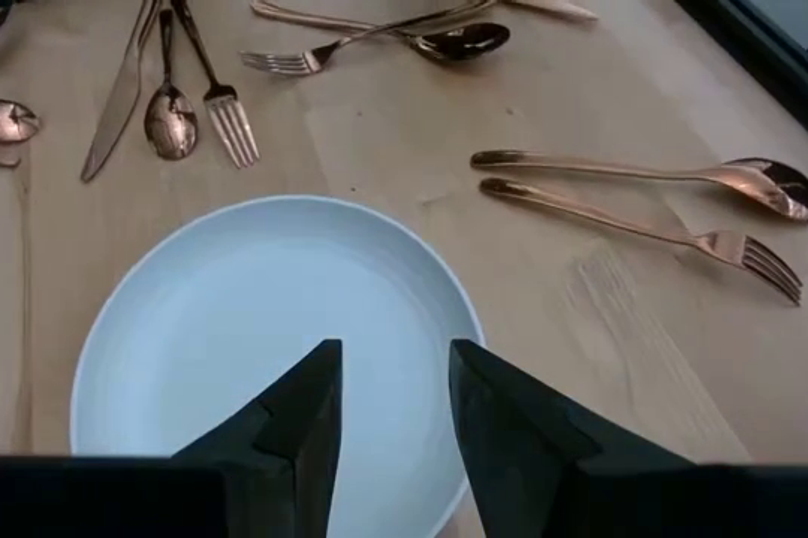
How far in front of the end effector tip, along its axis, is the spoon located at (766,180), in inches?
7.4 in.
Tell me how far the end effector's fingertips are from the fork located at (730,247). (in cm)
24.7 cm.
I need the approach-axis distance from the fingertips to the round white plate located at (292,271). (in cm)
15.9 cm.
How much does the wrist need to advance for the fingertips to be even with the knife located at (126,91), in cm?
28.1 cm.
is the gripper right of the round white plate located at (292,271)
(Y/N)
Y.
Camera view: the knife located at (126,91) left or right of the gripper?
Left.
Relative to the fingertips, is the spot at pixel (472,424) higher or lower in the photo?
Lower.
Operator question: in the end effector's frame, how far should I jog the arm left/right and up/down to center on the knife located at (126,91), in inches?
Left by 6.9 in, then up by 2.2 in.
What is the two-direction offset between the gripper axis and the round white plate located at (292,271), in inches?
Left by 1.7 in, then down by 1.6 in.
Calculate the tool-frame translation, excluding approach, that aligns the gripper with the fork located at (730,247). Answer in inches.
Right by 7.7 in, then down by 0.9 in.
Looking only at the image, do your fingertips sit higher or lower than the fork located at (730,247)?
Lower.
